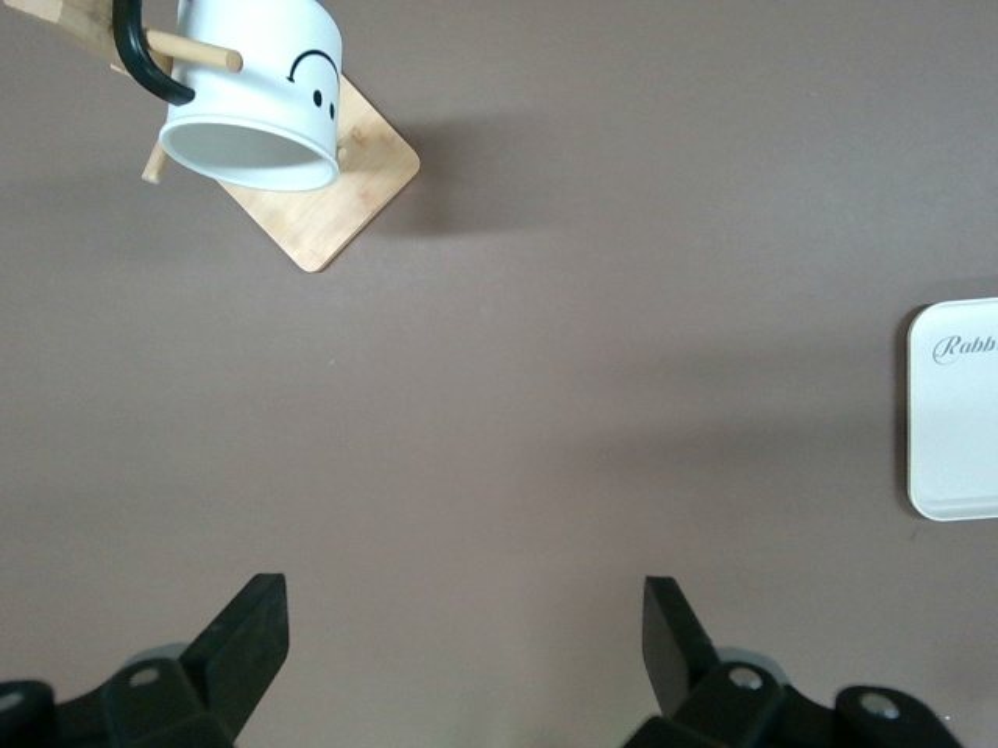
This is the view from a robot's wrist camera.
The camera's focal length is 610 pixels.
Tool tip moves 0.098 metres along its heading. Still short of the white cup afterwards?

Yes

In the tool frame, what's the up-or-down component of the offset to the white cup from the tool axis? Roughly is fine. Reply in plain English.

Just 0.18 metres up.

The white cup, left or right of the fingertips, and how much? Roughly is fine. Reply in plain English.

Best guess: 0.11 metres left.

